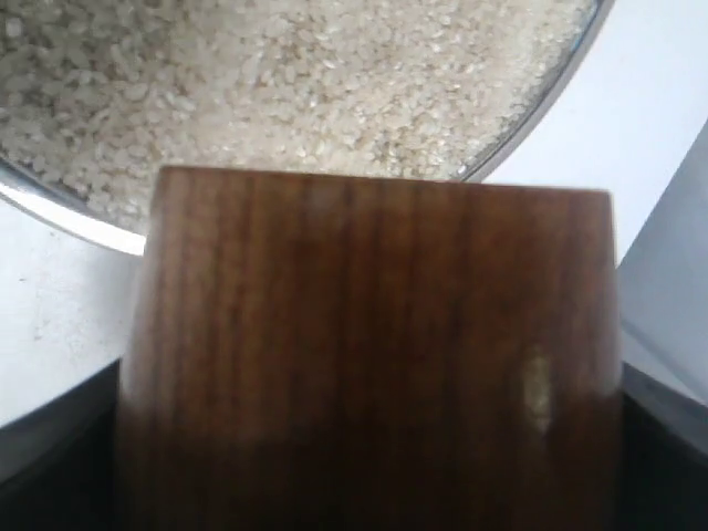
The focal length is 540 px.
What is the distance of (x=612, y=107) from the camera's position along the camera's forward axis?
310mm

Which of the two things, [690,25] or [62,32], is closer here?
[62,32]

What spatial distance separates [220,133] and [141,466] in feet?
0.329

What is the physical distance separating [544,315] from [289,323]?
34 mm

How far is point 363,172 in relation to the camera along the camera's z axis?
7.46 inches

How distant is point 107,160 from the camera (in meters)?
0.137

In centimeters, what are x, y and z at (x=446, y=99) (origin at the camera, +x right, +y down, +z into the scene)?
(3.2, -5.0, 19.1)

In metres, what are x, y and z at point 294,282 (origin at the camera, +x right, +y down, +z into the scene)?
(-0.008, 0.005, 0.072)

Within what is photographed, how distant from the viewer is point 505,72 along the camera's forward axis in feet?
0.653

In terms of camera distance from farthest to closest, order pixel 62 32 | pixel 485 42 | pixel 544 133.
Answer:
pixel 544 133
pixel 485 42
pixel 62 32

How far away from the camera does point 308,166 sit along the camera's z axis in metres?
0.177

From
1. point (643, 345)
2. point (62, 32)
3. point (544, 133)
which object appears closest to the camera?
point (62, 32)

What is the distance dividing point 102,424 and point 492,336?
0.193ft

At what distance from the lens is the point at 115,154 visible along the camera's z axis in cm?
13.8

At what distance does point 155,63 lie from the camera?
0.441 ft

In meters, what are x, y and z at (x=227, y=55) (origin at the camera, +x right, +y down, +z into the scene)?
(-0.033, -0.049, 0.144)

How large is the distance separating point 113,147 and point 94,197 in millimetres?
13

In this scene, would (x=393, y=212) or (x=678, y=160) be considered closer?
(x=393, y=212)

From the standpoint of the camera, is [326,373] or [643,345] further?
[643,345]

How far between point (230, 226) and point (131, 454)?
0.115 feet

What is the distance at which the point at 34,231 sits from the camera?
17.4 centimetres

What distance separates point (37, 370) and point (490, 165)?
0.185 m

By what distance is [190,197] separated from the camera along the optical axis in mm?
75
